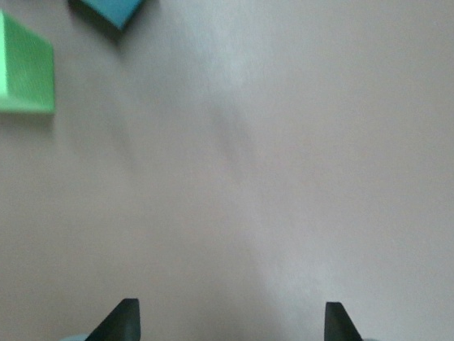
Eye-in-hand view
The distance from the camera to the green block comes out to 250 millimetres.
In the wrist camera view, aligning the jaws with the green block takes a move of 175 millimetres to the left and 168 millimetres up.
